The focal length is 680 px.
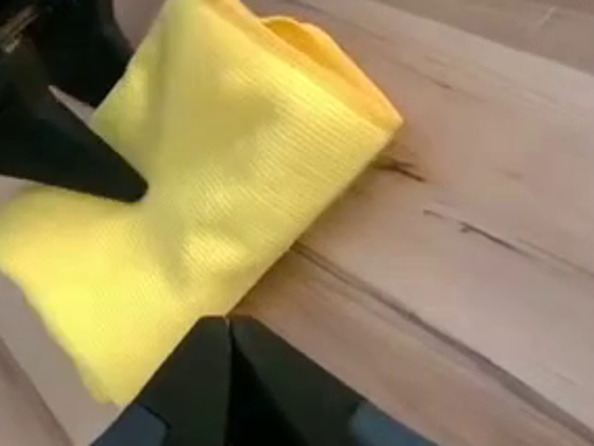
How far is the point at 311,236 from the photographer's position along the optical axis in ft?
0.827

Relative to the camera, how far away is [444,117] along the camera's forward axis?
0.241 meters

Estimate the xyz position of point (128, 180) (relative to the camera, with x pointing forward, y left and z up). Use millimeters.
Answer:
(232, 60, 15)

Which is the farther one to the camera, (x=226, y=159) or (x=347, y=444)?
(x=226, y=159)

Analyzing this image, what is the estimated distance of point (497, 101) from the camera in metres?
0.234

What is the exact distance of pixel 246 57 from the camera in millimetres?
216

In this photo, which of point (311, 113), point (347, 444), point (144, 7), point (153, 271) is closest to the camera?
point (347, 444)

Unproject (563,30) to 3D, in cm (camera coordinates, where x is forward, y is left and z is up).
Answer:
(23.0, -8.1, 6.0)

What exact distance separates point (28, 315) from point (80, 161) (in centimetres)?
12.9

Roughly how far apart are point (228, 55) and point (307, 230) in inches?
2.83

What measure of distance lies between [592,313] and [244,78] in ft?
0.395

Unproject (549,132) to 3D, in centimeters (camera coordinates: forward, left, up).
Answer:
(22.3, -7.5, 2.8)

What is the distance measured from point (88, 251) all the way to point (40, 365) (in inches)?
3.65

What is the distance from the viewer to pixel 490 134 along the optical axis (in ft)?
0.758

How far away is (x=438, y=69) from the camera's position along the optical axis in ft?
0.810

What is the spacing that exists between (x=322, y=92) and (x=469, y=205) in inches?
2.33

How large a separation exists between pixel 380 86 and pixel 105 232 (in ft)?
0.373

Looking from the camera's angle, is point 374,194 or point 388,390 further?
point 374,194

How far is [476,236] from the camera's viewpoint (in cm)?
22.4

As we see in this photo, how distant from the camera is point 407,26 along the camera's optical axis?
258mm

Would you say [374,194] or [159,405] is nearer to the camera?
[159,405]

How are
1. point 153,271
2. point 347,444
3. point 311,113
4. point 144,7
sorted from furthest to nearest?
point 144,7, point 153,271, point 311,113, point 347,444

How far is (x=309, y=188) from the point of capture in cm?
22.4
